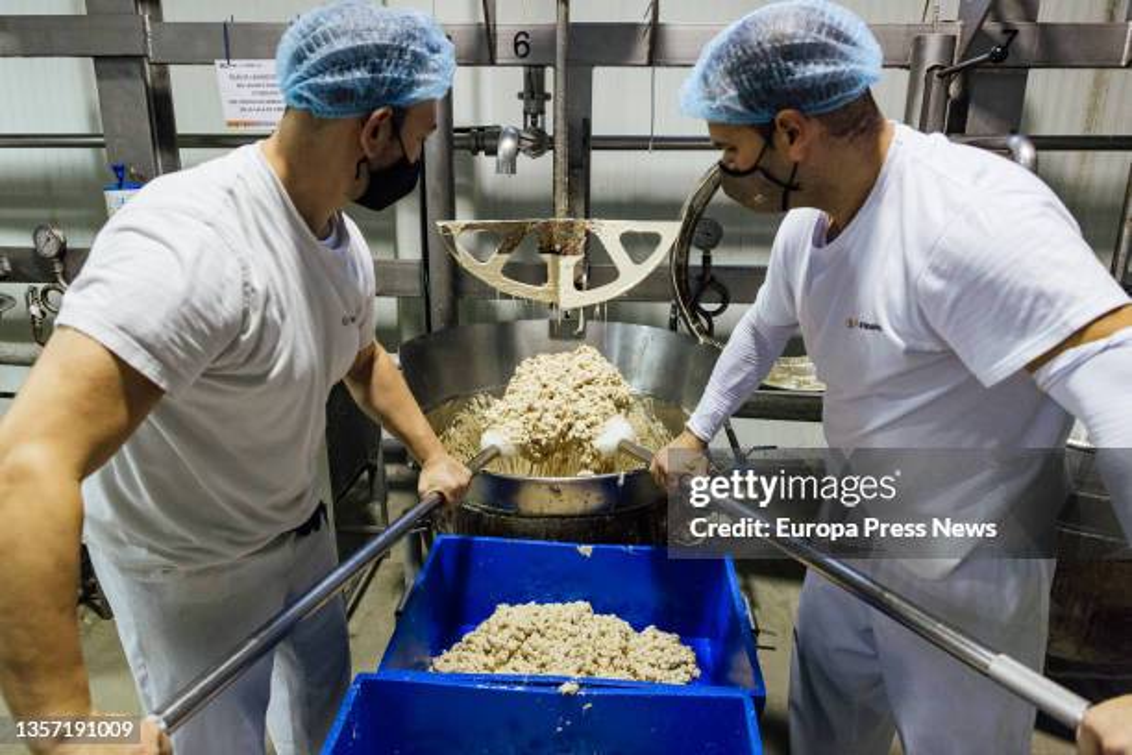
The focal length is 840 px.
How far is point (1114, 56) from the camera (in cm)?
202.3
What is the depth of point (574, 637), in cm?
156.9
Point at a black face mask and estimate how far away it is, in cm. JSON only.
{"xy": [389, 176], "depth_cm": 129.7}
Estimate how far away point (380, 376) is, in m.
1.649
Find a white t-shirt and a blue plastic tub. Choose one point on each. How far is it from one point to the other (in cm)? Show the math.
White t-shirt: pixel (931, 324), depth: about 119.6 cm
Blue plastic tub: pixel (568, 580), depth: about 167.8 cm
Offset across the image: about 70.5 cm
Depth offset = 167.8 - 119.6 = 48.2 cm
Straight-line distance = sqrt(offset across the image^2 + depth offset^2) = sqrt(70.5^2 + 48.2^2) = 85.4 cm
